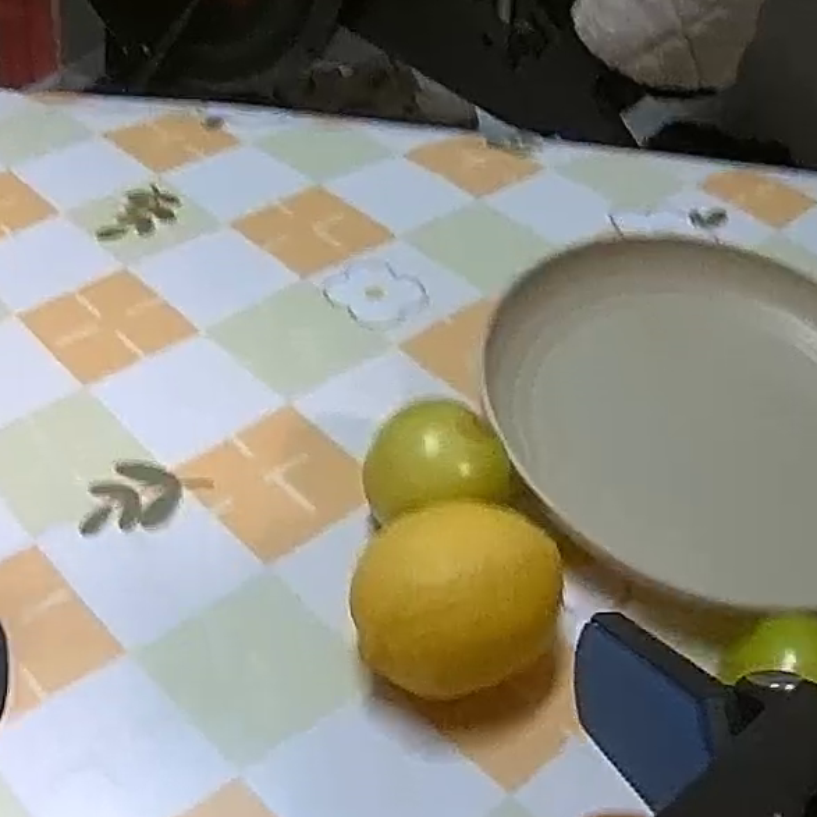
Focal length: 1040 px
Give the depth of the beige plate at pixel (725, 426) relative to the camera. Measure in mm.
approximately 390 mm
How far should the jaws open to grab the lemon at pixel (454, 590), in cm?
approximately 6.2 cm
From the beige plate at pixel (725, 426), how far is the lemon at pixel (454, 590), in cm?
approximately 17.1 cm
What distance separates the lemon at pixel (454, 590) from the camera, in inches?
approximately 11.2 in
